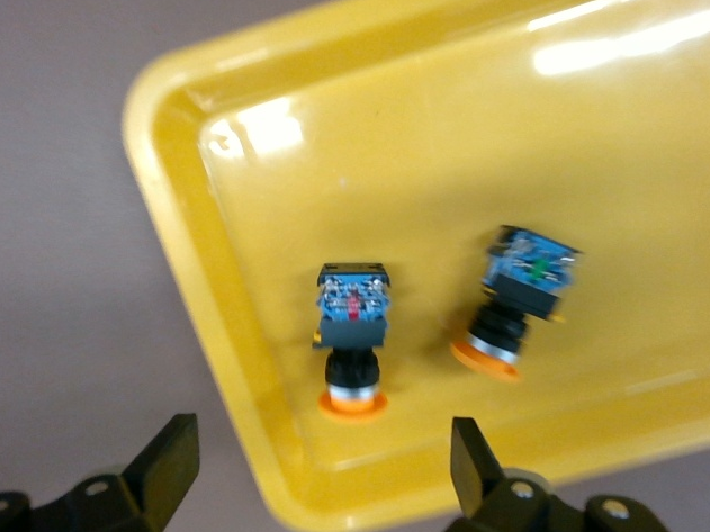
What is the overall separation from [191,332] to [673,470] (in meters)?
0.31

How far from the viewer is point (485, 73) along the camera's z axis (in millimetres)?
222

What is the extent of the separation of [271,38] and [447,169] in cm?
10.7

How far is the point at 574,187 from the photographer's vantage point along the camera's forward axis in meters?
0.23

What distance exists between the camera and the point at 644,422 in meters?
0.24

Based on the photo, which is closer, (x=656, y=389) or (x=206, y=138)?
(x=206, y=138)

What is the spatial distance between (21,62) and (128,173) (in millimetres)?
74

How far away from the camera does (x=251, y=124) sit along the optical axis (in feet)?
0.74

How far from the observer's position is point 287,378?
256 millimetres

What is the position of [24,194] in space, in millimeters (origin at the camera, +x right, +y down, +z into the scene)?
(-179, -39, 235)

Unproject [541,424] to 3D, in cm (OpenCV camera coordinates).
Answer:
(11.2, 9.5, 25.9)

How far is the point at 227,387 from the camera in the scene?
226mm

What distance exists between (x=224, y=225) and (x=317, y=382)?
0.345ft

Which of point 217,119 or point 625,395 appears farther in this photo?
point 625,395

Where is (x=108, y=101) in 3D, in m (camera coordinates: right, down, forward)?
(-0.128, -0.085, 0.225)

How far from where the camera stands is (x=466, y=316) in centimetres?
24.9

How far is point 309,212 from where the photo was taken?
236 mm

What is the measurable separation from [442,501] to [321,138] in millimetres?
212

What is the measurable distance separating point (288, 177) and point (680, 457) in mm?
291

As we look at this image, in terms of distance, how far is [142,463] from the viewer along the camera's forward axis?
0.384 feet
